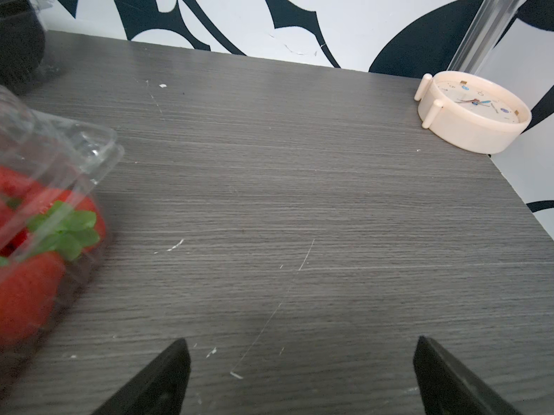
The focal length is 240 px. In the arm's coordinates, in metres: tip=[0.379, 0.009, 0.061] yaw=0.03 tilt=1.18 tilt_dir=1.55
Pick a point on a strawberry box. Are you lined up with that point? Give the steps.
Strawberry box: at (31, 272)
Spot straight below the gripper: (300, 371)
Offset right in the picture ~ -0.125 m
Offset up in the picture ~ 0.027 m
Picture right, in the arm's axes = (cos(yaw), sin(yaw)) = (cos(0.03), sin(0.03)) = (1.000, 0.030)
Picture up, in the arm's axes = (-sin(yaw), cos(yaw)) = (-0.030, 1.000)
Move = offset right * picture right + offset up * picture up = -0.125 * (1.000, 0.030) + 0.027 * (-0.030, 1.000) = (-0.126, 0.023) m
New position = tip + move = (0.379, 0.009) + (-0.126, 0.023) = (0.253, 0.032) m
Distance to move = sqrt((-0.126)**2 + 0.023**2) = 0.128 m
Lined up (within 0.02 m)? 0.128 >= 0.02, so no
